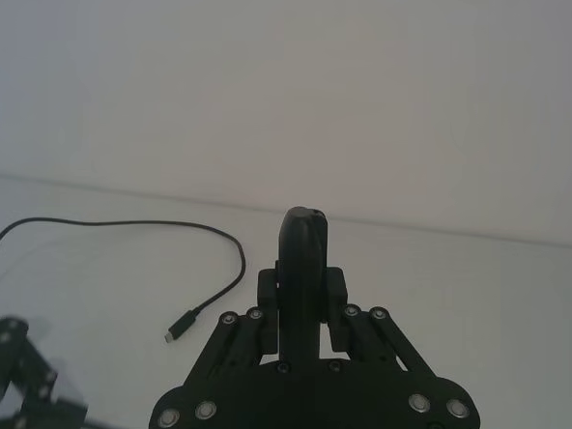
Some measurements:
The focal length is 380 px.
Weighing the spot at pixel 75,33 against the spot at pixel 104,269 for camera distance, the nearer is the spot at pixel 104,269.
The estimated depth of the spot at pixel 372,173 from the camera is 529 mm.
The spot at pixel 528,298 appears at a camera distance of 355 mm.
